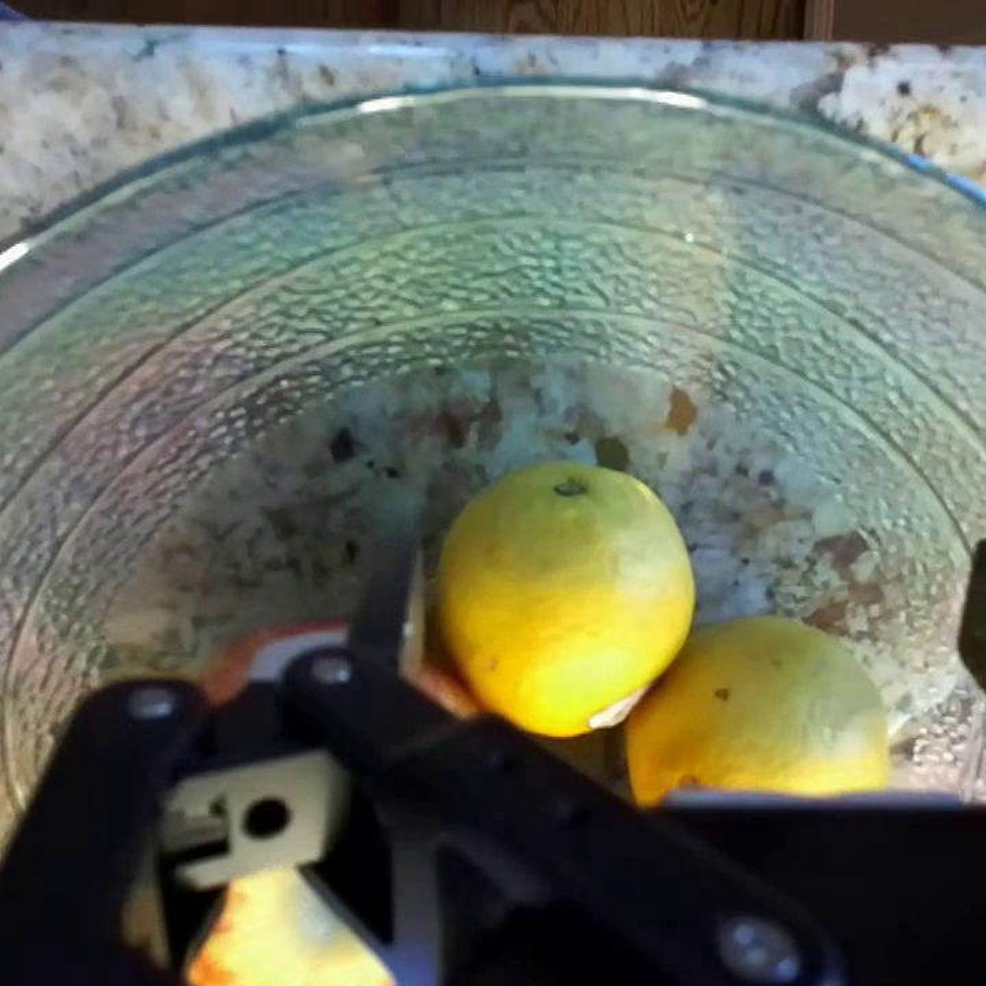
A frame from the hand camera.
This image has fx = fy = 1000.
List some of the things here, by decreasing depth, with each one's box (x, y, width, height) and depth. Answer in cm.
- yellow orange fruit: [624, 616, 266, 188], 21.5 cm
- yellow orange fruit: [437, 463, 257, 274], 20.7 cm

